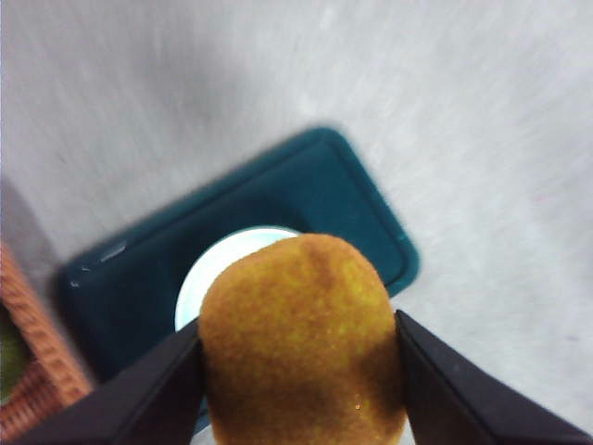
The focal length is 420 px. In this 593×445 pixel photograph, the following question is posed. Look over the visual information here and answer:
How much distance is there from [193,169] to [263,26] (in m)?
0.153

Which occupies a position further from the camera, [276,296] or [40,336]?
[40,336]

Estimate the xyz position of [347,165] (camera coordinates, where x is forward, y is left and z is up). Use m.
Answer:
(0.382, -0.040, 0.052)

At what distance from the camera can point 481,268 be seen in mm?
389

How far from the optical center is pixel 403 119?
15.87 inches

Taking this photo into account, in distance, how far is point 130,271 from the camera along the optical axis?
13.19 inches

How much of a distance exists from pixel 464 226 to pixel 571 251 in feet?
0.361

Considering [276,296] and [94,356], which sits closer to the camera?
[276,296]

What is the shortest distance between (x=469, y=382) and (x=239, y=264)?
5.9 centimetres

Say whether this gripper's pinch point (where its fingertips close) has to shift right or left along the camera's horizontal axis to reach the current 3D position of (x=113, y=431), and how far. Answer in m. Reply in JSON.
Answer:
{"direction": "left", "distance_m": 0.033}

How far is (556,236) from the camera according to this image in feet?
1.333

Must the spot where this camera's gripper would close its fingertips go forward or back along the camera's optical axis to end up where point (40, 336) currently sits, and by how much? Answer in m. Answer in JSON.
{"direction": "forward", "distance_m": 0.140}

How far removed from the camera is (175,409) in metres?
0.094

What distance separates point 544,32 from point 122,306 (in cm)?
48.9

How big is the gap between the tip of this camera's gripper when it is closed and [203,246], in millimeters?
242

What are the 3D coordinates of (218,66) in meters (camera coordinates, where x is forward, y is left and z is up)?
(0.382, 0.077, 0.142)

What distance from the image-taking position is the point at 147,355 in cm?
9.7

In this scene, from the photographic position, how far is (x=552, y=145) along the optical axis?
423mm

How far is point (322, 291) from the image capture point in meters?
0.097

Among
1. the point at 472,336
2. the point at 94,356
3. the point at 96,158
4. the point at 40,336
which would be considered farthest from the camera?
the point at 472,336

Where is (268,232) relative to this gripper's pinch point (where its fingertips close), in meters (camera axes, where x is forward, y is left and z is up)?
(0.183, 0.027, 0.023)

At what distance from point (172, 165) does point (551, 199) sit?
359mm

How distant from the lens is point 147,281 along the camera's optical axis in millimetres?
336

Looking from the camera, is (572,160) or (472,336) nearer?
(472,336)

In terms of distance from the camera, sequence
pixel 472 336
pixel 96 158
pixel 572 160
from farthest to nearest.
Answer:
pixel 572 160 > pixel 472 336 > pixel 96 158

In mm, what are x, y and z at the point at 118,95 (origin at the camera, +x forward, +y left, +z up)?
(363, 159, 109)

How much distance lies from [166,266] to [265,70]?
19.7 centimetres
